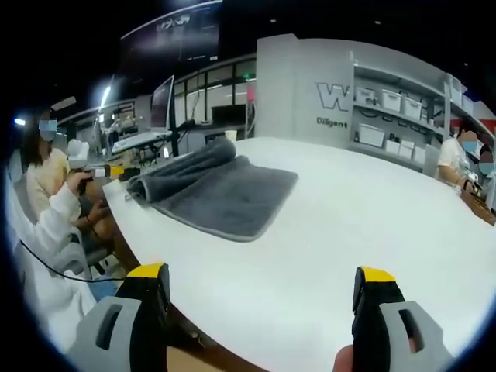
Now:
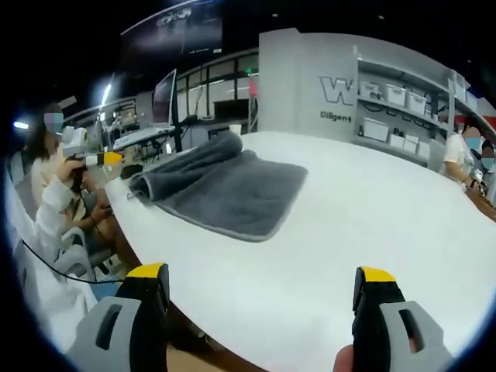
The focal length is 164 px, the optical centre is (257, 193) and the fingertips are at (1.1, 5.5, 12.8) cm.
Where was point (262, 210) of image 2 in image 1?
[251, 213]
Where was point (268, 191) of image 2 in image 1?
[258, 195]
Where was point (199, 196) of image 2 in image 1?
[192, 199]
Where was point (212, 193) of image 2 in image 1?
[205, 196]
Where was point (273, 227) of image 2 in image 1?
[261, 228]
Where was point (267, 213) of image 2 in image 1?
[256, 216]
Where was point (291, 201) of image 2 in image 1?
[278, 205]
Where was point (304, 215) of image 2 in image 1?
[291, 218]
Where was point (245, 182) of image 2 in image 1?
[236, 187]
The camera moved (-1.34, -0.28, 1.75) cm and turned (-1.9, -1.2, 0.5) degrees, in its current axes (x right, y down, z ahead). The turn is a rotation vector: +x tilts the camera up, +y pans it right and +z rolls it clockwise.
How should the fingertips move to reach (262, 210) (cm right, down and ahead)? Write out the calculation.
Match in image 1: (251, 213)
Lens distortion: small
Without the rotation = (251, 213) rotated by (1.9, 1.2, -0.5) degrees = (255, 208)
Disparity in x = 255 − 262 = -7 px, too small to triangulate
Depth by eye ≈ 28.6 cm
Right of the camera = (x − centre x) × depth ÷ focal length = (262 − 257) × 28.6 ÷ 164 = 0.9 cm
Down from the camera = (y − centre y) × depth ÷ focal length = (210 − 193) × 28.6 ÷ 164 = 3.0 cm
From the fingertips = (right, down, depth) − fingertips = (0.9, 3.0, 28.6) − (1.1, 5.5, 12.8) = (-0.2, -2.5, 15.8) cm
Is that point where the fingertips would close? no
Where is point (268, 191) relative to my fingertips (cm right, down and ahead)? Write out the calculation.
Match in image 1: (258, 195)
Lens distortion: small
Without the rotation = (258, 195) rotated by (1.9, 1.2, -0.5) degrees = (261, 190)
Disparity in x = 261 − 268 = -7 px, too small to triangulate
Depth by eye ≈ 34.8 cm
Right of the camera = (x − centre x) × depth ÷ focal length = (268 − 257) × 34.8 ÷ 164 = 2.3 cm
Down from the camera = (y − centre y) × depth ÷ focal length = (191 − 193) × 34.8 ÷ 164 = -0.4 cm
From the fingertips = (right, down, depth) − fingertips = (2.3, -0.4, 34.8) − (1.1, 5.5, 12.8) = (1.2, -5.9, 22.0) cm
Is that point where the fingertips would close? no
